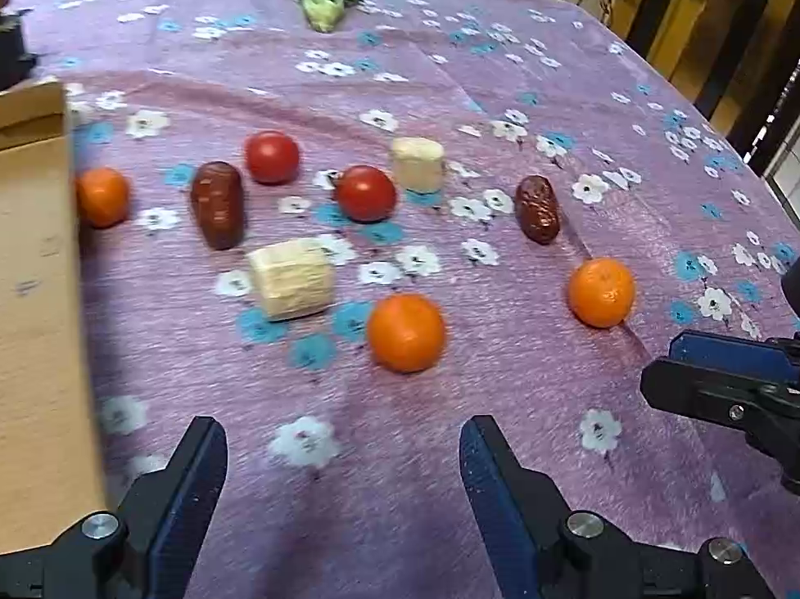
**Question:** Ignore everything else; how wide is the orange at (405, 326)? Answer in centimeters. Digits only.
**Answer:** 3.2

